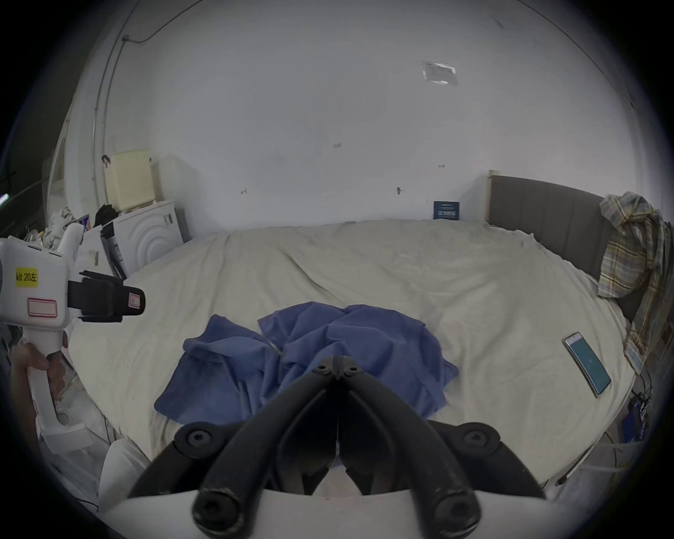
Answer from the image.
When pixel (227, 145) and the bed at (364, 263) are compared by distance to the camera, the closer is the bed at (364, 263).
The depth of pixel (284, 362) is 24.5cm.
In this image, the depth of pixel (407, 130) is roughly 91.0cm.
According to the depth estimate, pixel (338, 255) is 65.9cm from the camera.
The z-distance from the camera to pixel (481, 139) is 84.2cm.
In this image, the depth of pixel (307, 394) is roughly 7.1cm.
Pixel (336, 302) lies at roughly 42.7cm from the camera.
